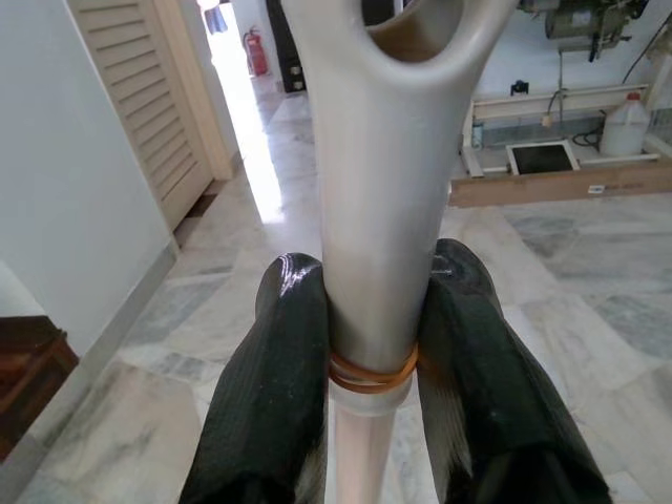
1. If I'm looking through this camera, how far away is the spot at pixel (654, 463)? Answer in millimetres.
Estimated at 769 millimetres.
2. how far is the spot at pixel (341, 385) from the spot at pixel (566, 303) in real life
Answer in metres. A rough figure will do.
About 1.14 metres.
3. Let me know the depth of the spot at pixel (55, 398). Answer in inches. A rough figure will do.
It's about 39 inches away.
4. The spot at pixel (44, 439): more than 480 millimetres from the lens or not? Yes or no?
yes
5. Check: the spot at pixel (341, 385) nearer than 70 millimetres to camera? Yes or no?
no
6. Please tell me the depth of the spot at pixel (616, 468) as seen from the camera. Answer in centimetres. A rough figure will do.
I'd say 77 centimetres.
